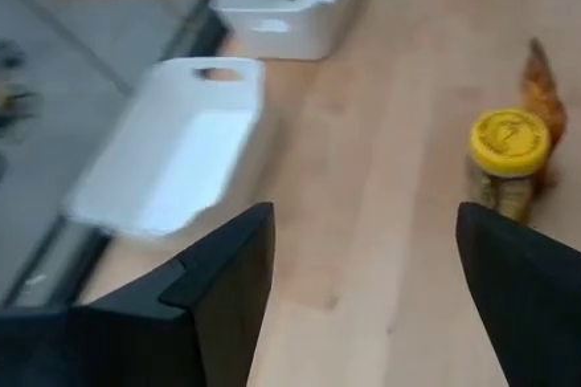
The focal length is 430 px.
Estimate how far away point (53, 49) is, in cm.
247.3
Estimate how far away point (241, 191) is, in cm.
40.8
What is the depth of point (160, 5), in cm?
243.6
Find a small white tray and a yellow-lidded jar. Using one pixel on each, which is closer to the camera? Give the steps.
Small white tray: at (167, 182), depth ≈ 47.6 cm
Yellow-lidded jar: at (508, 135), depth ≈ 27.7 cm
Compare the depths: 27.7 < 47.6
Closer: yellow-lidded jar
